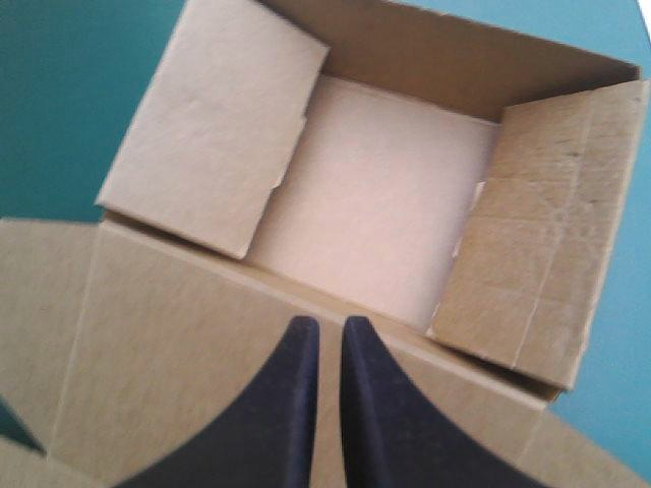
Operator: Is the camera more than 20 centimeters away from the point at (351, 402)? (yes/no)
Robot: No
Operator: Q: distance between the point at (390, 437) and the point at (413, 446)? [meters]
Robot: Approximately 0.004 meters.
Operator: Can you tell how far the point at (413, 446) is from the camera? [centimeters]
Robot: The camera is 6.9 centimeters from the point at (413, 446).
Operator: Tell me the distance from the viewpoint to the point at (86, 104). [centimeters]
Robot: 43.8 centimeters.
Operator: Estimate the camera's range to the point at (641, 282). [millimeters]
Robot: Roughly 346 millimeters from the viewpoint.
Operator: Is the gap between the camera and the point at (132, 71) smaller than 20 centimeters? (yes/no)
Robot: No
